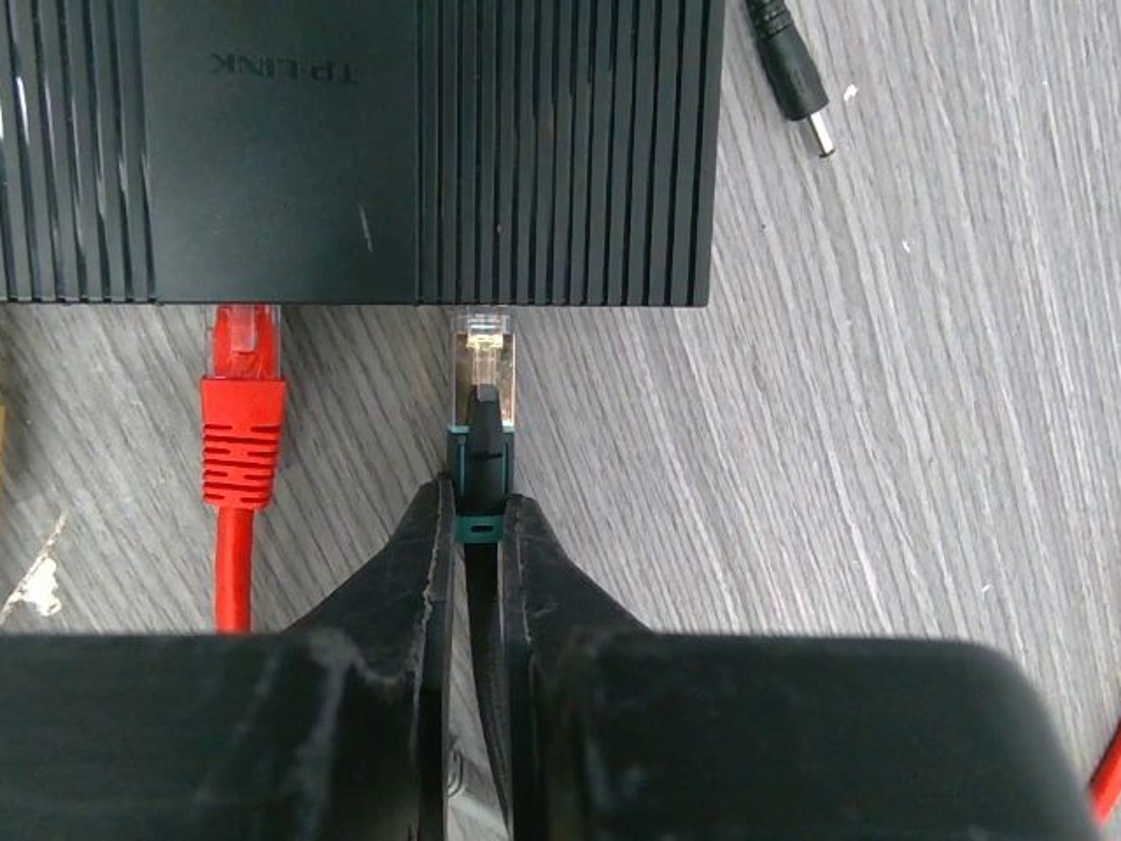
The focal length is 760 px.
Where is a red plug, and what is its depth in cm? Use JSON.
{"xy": [244, 389], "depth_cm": 12.3}
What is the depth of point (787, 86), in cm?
15.1
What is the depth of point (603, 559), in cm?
16.4
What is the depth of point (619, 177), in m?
0.123
